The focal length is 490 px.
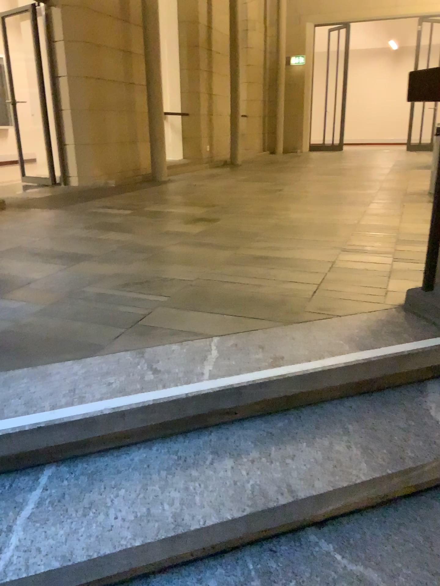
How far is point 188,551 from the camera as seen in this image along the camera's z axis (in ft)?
3.95

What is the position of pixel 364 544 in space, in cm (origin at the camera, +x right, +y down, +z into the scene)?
(38, 67, 127)

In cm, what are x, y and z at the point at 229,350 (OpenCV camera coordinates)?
(4, 22, 170)

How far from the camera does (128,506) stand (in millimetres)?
1211

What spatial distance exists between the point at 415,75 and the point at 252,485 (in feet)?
5.31

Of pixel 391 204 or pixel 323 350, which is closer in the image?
pixel 323 350

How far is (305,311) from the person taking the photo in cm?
202

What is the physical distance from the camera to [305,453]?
4.56 feet

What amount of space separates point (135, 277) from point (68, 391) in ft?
3.67

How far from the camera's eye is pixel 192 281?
95.0 inches

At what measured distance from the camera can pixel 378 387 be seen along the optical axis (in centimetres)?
172

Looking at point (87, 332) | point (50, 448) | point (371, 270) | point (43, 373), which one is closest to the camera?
point (50, 448)

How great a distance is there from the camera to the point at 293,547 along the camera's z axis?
4.19ft

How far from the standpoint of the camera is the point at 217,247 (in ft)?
10.1

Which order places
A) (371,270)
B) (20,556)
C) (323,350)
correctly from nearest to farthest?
(20,556)
(323,350)
(371,270)

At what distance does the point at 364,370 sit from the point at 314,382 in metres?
0.19

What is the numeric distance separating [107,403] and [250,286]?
112cm

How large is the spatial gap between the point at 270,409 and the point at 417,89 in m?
1.32

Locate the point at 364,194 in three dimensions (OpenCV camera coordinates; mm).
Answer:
(1486, -942, 4996)

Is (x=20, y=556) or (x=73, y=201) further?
(x=73, y=201)

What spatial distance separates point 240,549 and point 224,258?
1756mm

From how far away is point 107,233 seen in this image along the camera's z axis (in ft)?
11.4

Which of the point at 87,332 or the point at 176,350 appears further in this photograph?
the point at 87,332
